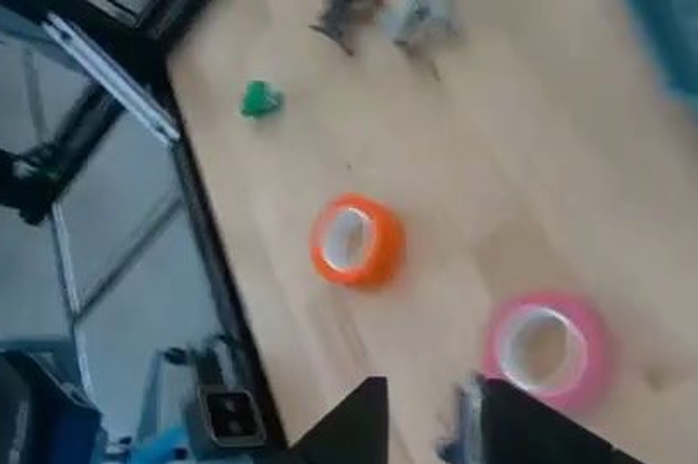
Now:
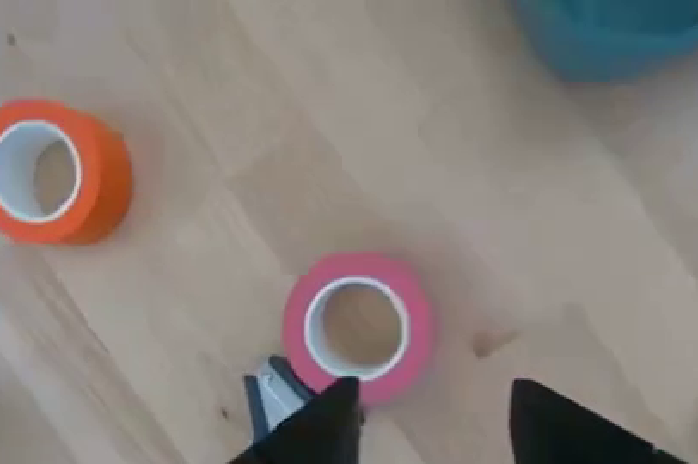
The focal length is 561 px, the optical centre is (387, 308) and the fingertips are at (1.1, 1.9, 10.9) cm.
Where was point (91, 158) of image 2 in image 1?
[379, 230]
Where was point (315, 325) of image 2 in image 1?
[509, 347]
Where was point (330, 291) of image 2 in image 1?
[525, 322]
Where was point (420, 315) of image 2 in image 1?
[595, 345]
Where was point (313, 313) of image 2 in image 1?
[510, 338]
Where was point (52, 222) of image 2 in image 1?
[352, 272]
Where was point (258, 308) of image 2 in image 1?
[474, 337]
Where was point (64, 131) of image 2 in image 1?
[366, 215]
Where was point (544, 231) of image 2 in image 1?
out of view
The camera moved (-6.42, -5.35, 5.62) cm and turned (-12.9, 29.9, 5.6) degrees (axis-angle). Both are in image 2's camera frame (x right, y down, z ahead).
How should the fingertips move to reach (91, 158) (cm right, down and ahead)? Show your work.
Same point in image 1: (379, 230)
Lens distortion: small
With the camera's turn undone = (379, 230) rotated by (12.9, -29.9, -5.6) degrees = (23, 84)
Disparity in y = 84 - 158 = -74 px
Pixels from centre = 84 - 308 = -224 px
Depth = (focal length × move down - pixels from centre × move ahead) / disparity = (561 × (-5.35) - (-224) × 5.62) / (-74) = (-3001.35 - (-1258.88)) / (-74) = -1742.47 / (-74) = 23.5 cm
Right of the camera = (x - centre x) × depth / focal length = (91 - 387) × 23.5 / 561 = -12.4 cm
Down from the camera = (y - centre y) × depth / focal length = (158 - 308) × 23.5 / 561 = -6.3 cm
From the fingertips = (right, down, depth) - fingertips = (-12.4, -6.3, 23.5) - (1.1, 1.9, 10.9) = (-13.5, -8.2, 12.6) cm
Between the fingers? no
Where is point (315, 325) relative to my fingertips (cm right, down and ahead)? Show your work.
Same point in image 1: (509, 347)
Lens distortion: small
With the camera's turn undone = (509, 347) rotated by (12.9, -29.9, -5.6) degrees = (204, 219)
Disparity in x = 204 - 315 = -111 px
Pixels from centre = 204 - 387 = -183 px
Depth = (focal length × move right - pixels from centre × move ahead) / disparity = (561 × (-6.42) - (-183) × 5.62) / (-111) = (-3601.62 - (-1028.46)) / (-111) = -2573.16 / (-111) = 23.2 cm
Right of the camera = (x - centre x) × depth / focal length = (315 - 387) × 23.2 / 561 = -3.0 cm
Down from the camera = (y - centre y) × depth / focal length = (325 - 308) × 23.2 / 561 = 0.7 cm
From the fingertips = (right, down, depth) - fingertips = (-3.0, 0.7, 23.2) - (1.1, 1.9, 10.9) = (-4.1, -1.2, 12.3) cm
Between the fingers? no
